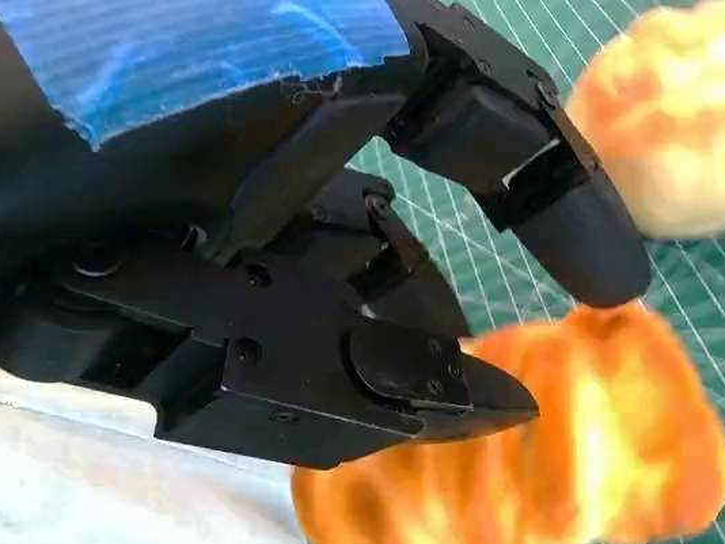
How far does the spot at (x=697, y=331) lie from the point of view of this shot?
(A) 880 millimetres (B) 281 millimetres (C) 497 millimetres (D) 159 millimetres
(D)
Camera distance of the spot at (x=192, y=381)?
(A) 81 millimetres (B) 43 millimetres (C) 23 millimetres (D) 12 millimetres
(A)
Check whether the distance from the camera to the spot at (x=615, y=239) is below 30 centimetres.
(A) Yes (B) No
(A)
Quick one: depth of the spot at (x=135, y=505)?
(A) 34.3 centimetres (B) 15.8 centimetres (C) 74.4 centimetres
(A)
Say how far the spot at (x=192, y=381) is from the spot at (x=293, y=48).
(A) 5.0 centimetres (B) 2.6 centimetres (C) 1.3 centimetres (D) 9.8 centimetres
(A)
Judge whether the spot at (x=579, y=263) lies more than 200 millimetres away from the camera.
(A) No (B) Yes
(A)
